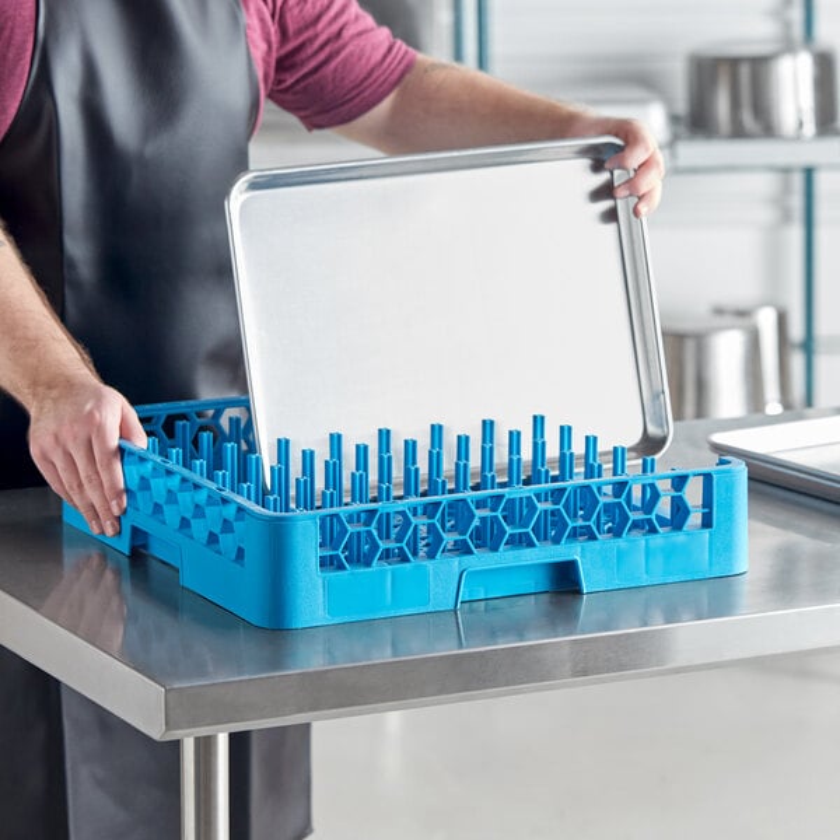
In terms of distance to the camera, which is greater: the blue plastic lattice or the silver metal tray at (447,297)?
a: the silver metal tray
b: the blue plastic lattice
a
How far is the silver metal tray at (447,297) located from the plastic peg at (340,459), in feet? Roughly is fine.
1 ft
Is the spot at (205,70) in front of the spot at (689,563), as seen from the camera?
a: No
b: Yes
a
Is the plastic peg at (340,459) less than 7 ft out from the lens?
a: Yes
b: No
b
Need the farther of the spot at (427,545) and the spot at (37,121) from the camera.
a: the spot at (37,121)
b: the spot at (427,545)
a
